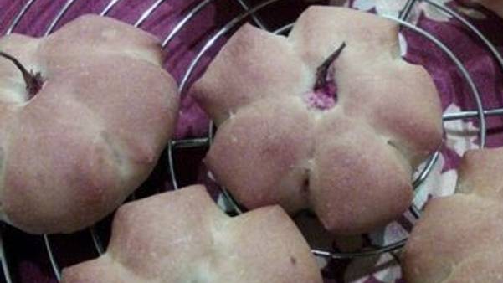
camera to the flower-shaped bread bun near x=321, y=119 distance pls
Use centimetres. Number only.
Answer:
44.9
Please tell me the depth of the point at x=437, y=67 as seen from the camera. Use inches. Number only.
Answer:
19.8
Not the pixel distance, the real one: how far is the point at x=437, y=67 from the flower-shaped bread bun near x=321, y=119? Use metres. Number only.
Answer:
0.071
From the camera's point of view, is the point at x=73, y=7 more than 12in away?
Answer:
yep
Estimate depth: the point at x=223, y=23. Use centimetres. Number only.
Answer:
51.4
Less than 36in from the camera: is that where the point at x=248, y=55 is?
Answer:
yep
